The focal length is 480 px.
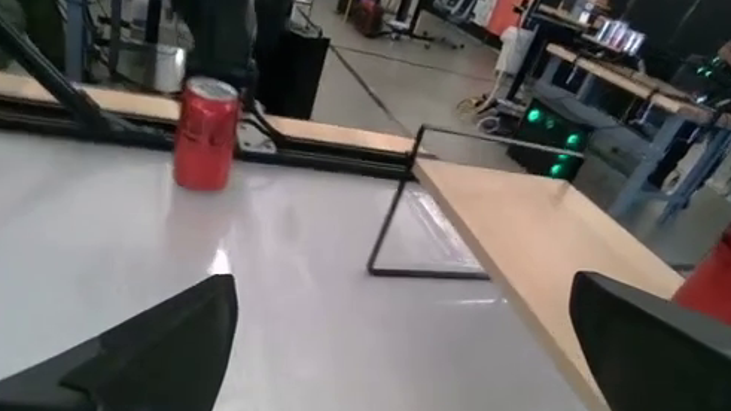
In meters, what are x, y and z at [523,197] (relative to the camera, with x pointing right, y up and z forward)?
(0.152, 0.008, 0.469)

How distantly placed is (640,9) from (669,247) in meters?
1.867

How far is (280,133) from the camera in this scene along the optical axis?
2.436 feet

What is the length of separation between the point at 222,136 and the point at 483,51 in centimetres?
532.7

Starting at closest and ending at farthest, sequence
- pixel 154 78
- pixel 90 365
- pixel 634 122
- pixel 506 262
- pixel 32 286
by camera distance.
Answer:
pixel 90 365 < pixel 506 262 < pixel 32 286 < pixel 154 78 < pixel 634 122

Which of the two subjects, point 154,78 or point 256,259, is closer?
point 256,259

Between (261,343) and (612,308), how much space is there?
1.182ft

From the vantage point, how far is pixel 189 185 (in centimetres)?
56.7

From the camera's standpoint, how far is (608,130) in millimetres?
3107

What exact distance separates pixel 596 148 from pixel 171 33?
113.71 inches

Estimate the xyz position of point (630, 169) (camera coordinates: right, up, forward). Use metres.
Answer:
(1.695, 0.232, 3.105)

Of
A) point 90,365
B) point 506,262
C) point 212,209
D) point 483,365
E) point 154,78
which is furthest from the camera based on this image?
point 154,78

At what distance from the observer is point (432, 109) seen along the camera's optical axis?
3.953 meters

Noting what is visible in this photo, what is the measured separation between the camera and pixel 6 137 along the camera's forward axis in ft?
1.836

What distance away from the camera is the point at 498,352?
49.0 centimetres

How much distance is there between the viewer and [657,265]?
1.393 ft

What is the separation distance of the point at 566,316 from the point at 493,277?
0.055 metres

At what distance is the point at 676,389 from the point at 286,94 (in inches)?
111.10

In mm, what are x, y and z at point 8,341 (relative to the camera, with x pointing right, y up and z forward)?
(-258, -98, 340)

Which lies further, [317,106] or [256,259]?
[317,106]

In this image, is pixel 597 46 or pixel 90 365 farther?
pixel 597 46

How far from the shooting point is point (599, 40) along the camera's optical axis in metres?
3.387

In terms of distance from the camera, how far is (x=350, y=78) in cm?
404.8
